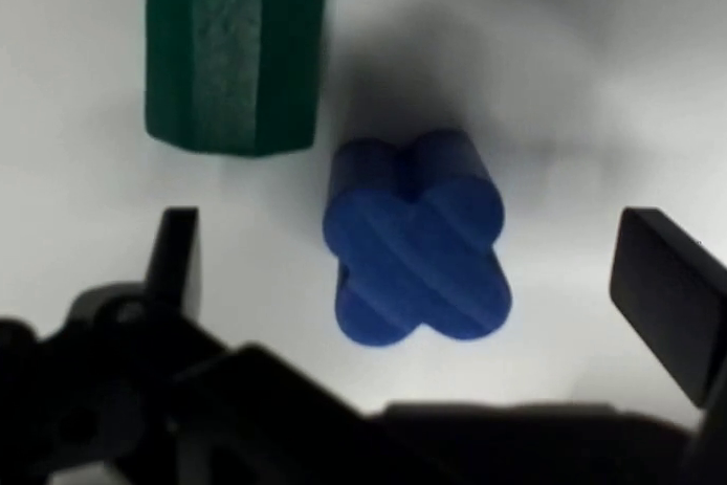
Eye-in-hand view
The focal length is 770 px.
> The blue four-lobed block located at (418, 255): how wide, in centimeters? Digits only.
3.6
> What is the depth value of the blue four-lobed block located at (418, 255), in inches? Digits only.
6.3
